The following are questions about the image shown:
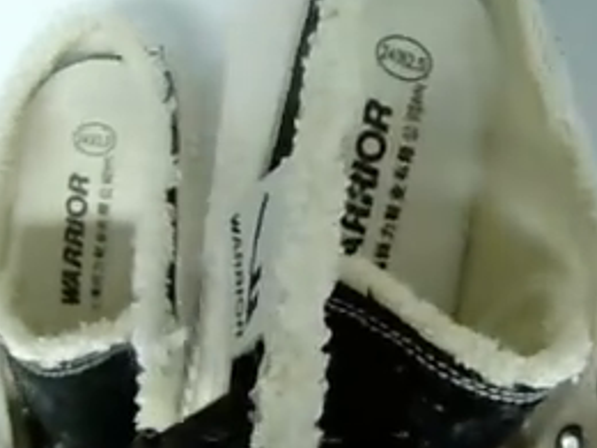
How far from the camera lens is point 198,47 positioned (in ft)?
0.632

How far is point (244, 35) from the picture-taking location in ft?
0.640

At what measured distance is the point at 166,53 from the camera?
191 millimetres

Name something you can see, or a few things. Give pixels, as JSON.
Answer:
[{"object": "shoe", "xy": [442, 203]}]

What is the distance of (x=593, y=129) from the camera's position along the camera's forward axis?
15.0 centimetres

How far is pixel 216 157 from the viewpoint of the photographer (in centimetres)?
19.8

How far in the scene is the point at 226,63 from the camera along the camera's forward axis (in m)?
0.195

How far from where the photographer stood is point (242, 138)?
19.9 centimetres
